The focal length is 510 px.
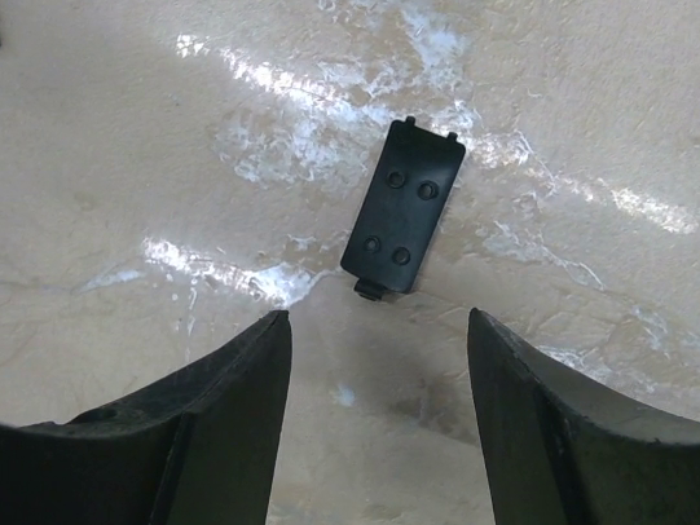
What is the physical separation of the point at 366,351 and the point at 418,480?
0.054 m

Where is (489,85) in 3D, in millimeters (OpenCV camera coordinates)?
(48, -61, 173)

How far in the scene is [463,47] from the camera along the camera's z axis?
0.173m

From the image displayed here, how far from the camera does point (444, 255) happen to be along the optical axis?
0.181 m

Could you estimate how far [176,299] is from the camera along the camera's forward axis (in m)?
0.201

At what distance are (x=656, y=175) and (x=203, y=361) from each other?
15.6 centimetres

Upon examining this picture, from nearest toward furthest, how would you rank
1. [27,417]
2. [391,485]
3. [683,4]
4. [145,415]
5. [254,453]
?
[145,415] < [254,453] < [683,4] < [391,485] < [27,417]

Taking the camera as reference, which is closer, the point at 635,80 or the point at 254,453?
the point at 254,453

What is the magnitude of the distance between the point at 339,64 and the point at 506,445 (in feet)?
0.455

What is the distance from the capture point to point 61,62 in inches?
7.82

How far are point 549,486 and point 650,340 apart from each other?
124 mm

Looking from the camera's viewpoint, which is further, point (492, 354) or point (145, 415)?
point (492, 354)

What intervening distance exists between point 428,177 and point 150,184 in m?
0.105

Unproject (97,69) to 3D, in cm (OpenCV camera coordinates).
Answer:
(-9.5, -7.3, 19.6)

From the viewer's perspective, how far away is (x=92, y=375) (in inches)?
8.28

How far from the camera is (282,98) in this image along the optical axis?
7.31 inches

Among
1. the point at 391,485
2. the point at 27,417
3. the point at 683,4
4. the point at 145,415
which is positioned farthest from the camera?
the point at 27,417

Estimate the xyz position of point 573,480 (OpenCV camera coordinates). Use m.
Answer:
(0.029, 0.029, 0.065)

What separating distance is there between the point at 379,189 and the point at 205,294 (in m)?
0.078

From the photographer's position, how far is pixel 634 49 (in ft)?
0.537

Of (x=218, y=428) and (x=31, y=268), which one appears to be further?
(x=31, y=268)

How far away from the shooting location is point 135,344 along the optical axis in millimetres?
206

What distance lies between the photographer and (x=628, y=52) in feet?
0.538
